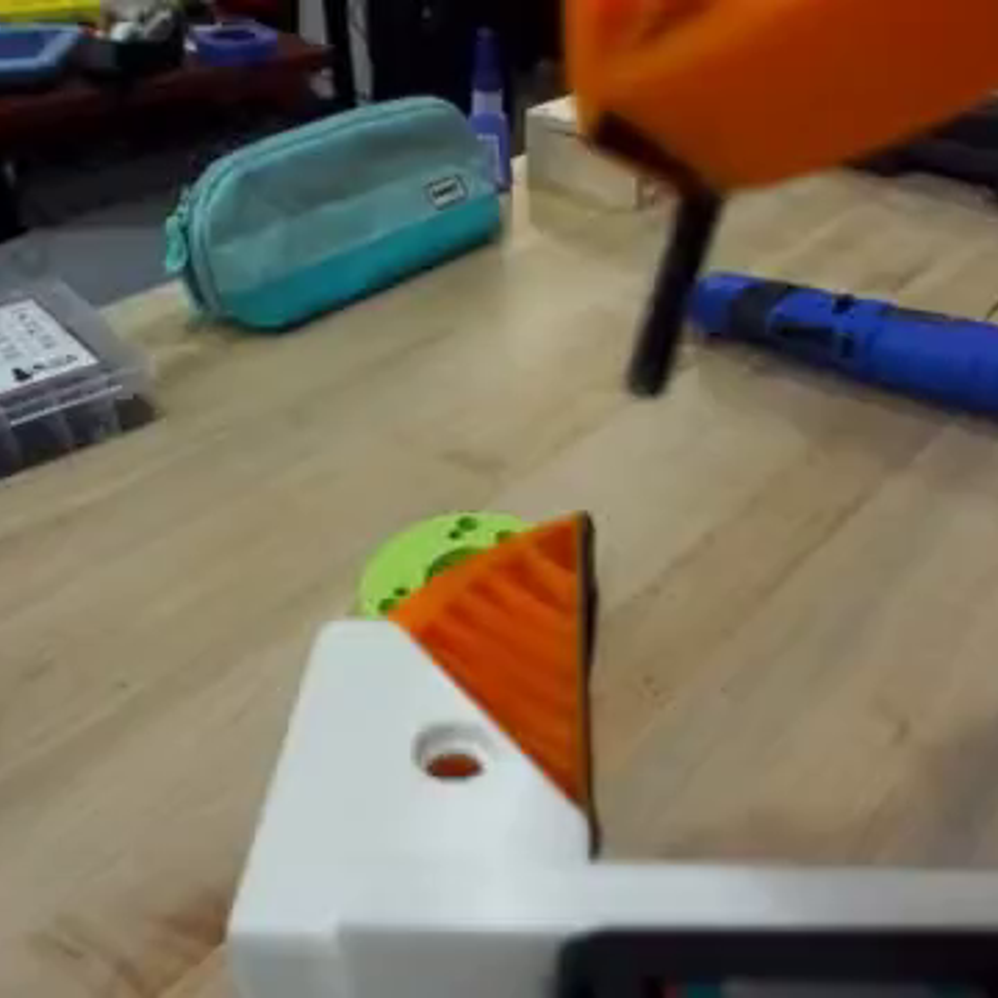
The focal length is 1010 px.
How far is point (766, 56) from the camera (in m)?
0.07
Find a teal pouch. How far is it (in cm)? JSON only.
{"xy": [325, 206], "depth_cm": 61.9}
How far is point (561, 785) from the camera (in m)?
0.13
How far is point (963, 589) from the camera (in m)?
0.44
